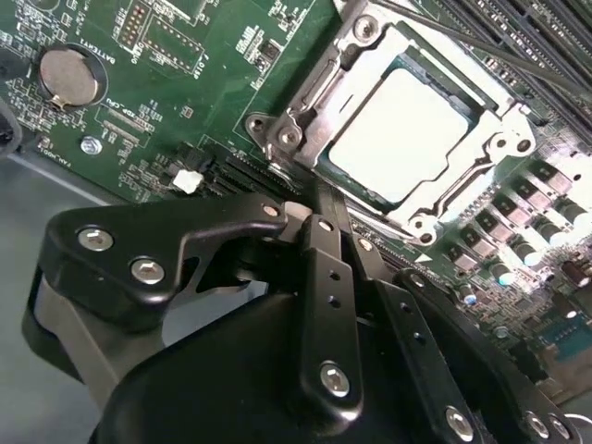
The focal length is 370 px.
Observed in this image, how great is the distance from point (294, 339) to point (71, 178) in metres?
0.136

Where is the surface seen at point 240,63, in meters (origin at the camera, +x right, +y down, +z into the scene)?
(-0.020, -0.059, 0.137)

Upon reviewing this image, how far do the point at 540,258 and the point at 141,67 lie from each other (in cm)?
19.5

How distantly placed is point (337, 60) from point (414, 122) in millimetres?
38

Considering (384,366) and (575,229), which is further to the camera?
(575,229)

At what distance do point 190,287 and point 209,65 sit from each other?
0.087m

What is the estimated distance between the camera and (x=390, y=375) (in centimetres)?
7.8

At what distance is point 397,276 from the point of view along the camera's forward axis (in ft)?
0.389

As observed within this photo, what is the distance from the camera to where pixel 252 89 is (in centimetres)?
14.1

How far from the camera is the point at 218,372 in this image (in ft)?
0.206

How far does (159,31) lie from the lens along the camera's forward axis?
13.1 cm

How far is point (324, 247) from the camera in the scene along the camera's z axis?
10.8 centimetres

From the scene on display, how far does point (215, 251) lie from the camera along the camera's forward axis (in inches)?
3.79

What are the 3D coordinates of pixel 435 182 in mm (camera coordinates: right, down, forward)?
(59, -16, 154)

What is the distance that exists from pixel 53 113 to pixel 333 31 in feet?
0.379

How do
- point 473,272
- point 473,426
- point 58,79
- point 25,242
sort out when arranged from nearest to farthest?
point 473,426, point 58,79, point 25,242, point 473,272

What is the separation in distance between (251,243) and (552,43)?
0.129 meters

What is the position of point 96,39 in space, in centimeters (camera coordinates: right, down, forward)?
(-7.2, -6.6, 13.2)

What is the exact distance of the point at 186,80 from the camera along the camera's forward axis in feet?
0.459

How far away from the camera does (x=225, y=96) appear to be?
14.3cm

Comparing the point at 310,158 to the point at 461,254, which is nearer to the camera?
the point at 310,158

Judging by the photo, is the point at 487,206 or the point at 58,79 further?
the point at 487,206

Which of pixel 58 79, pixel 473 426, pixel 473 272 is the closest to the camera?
pixel 473 426
